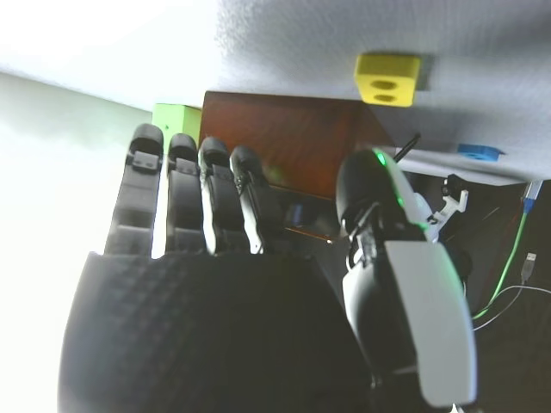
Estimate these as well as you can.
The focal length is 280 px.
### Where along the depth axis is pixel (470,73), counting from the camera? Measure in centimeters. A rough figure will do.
11 cm.

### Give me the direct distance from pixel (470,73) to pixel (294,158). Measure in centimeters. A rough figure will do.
11 cm.

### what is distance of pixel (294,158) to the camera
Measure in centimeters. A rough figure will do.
19 cm.

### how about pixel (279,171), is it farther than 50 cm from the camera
No.

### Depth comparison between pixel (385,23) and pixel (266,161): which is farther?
Pixel (266,161).

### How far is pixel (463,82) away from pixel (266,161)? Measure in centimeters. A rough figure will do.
12 cm.

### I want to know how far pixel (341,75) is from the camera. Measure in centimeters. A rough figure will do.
14 cm.

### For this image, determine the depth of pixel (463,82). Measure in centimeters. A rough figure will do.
12 cm.

